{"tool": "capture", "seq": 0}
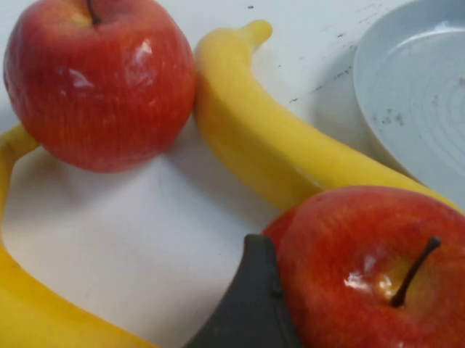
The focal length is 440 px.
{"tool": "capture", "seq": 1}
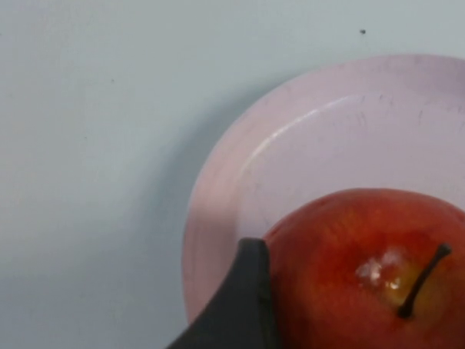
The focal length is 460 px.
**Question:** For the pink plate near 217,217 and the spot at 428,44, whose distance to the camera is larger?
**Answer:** Farther: the spot at 428,44

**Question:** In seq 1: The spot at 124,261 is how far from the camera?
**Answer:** Close to 8.4 inches.

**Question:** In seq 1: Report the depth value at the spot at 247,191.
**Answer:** About 8.7 inches from the camera.

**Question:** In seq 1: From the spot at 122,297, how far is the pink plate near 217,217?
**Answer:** Around 2.2 inches, point to point.

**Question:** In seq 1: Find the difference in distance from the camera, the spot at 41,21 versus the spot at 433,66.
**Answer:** The spot at 41,21 is 2.5 inches farther back.

